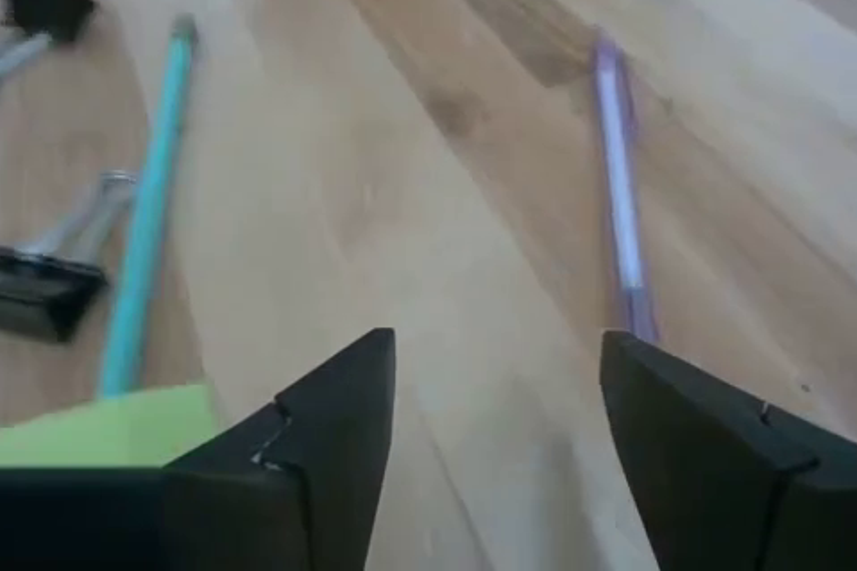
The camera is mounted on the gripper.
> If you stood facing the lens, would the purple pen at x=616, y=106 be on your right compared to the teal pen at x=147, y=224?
no
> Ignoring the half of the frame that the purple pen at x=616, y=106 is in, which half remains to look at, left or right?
left
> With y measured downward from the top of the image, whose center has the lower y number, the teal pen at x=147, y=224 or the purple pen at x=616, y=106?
the purple pen
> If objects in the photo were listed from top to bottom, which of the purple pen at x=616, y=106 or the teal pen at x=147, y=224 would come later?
the teal pen
